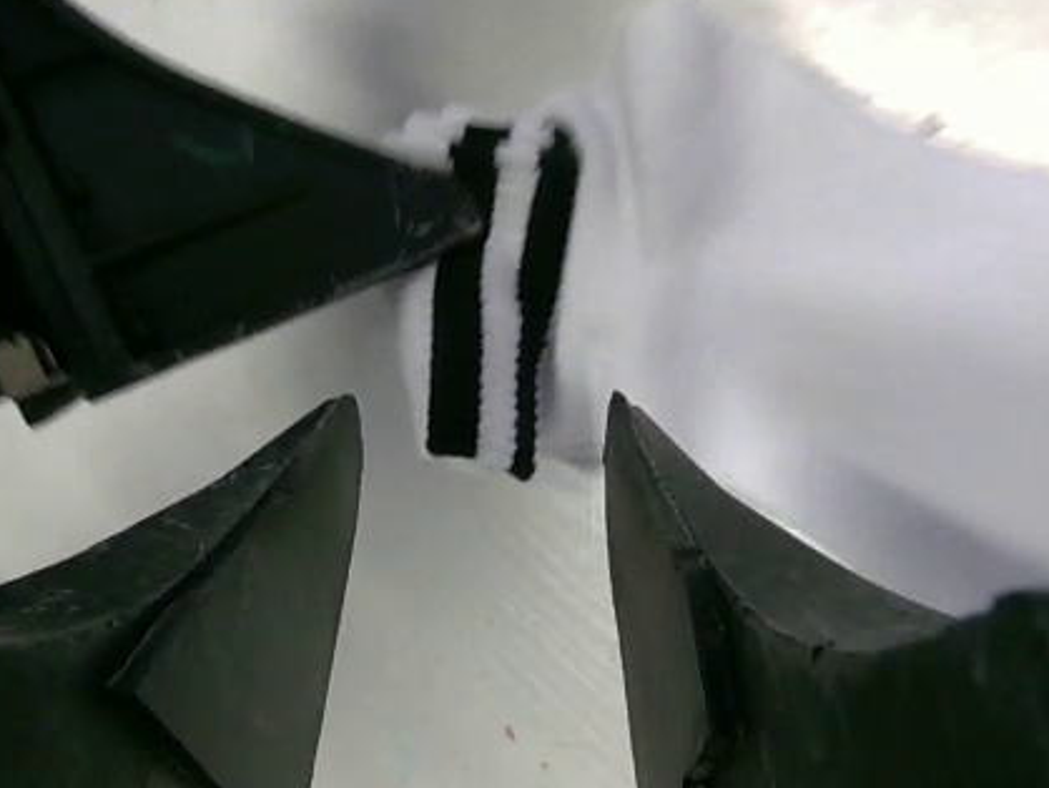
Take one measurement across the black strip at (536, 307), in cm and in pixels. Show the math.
True size ≈ 7.4 cm
Edges: (511, 471), (564, 132)
Size in the image = √((564 - 511)² + (471 - 132)²) = 343 px
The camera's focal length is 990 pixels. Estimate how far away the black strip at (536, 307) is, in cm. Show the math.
Depth = focal length × true size / size in the image = 990 × 7.4 / 343 = 21.4 cm
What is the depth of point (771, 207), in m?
0.195
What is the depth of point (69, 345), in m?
0.177
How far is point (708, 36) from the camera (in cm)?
20.5
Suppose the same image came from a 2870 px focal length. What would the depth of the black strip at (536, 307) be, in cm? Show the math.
Depth = focal length × true size / size in the image = 2870 × 7.4 / 343 = 61.9 cm
